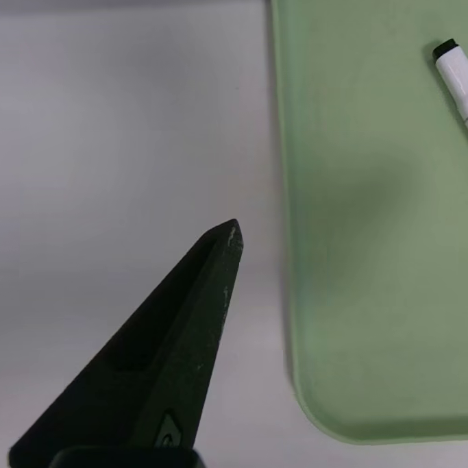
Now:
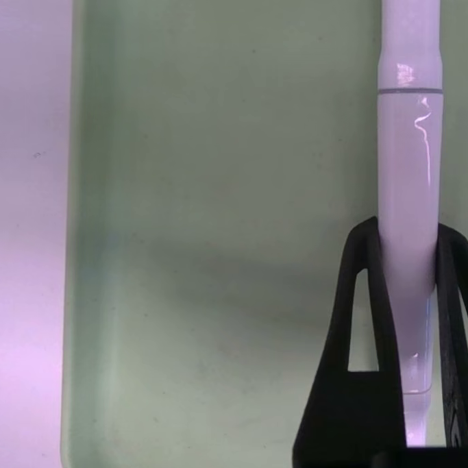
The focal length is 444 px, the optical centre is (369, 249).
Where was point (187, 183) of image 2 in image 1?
[334, 206]
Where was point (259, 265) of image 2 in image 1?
[380, 240]
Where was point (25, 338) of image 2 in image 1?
[248, 330]
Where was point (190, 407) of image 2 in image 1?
[356, 343]
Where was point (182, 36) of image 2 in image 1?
[320, 136]
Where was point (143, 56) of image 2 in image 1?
[303, 150]
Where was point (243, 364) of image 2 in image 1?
[382, 304]
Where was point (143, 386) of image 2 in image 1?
[325, 337]
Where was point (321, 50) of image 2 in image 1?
[388, 125]
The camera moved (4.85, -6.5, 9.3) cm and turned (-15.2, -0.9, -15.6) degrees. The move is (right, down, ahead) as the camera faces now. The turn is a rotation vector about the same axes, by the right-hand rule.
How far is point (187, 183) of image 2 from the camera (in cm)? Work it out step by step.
Same point in image 1: (334, 206)
Lens distortion: small
Corrected for the turn = (334, 206) rotated by (15.2, 0.9, 15.6) degrees = (369, 75)
Shift in x = 369 - 187 = 182 px
Pixels from centre = 369 - 369 = 0 px
Depth = (focal length * move right - pixels from centre * move ahead) / shift = (444 * 4.85 - 0 * 9.3) / 182 = (2153.4 - 0) / 182 = 2153.4 / 182 = 11.8 cm
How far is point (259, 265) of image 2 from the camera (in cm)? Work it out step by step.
Same point in image 1: (380, 240)
Lens distortion: small
Corrected for the turn = (380, 240) rotated by (15.2, 0.9, 15.6) degrees = (406, 125)
Shift in x = 406 - 259 = 147 px
Pixels from centre = 406 - 369 = 37 px
Depth = (focal length * move right - pixels from centre * move ahead) / shift = (444 * 4.85 - 37 * 9.3) / 147 = (2153.4 - 344.1) / 147 = 1809.3 / 147 = 12.3 cm
